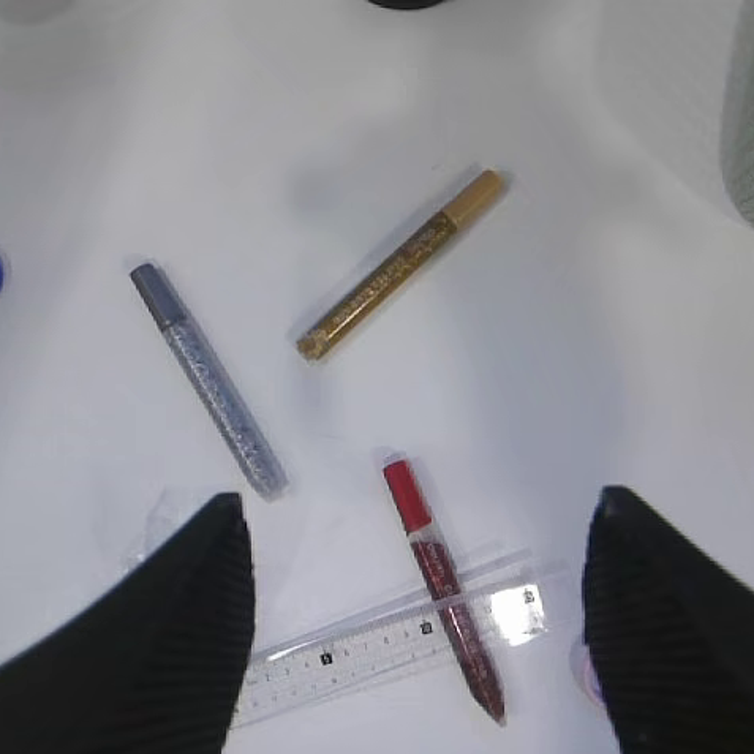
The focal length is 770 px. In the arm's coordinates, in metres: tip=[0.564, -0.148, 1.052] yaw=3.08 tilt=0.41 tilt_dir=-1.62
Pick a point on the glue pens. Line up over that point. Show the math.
Glue pens: pixel (395, 266)
Where the gripper would land: (407, 392)
Gap right in the image: about -0.005 m
Gap up in the image: about 0.063 m
Image right, in the arm's axes = (cos(yaw), sin(yaw)) = (cos(3.08), sin(3.08)) = (-0.998, 0.062)
Image up, in the arm's axes = (-sin(yaw), cos(yaw)) = (-0.062, -0.998)
Move = gap right * image right + gap up * image up = -0.005 * (-0.998, 0.062) + 0.063 * (-0.062, -0.998) = (0.001, -0.063) m
Goal = tip + move = (0.564, -0.148) + (0.001, -0.063) = (0.565, -0.211) m
Length of the move = sqrt(0.001^2 + (-0.063)^2) = 0.063 m
Already lined up (within 0.02 m)? 0.063 >= 0.02, so no
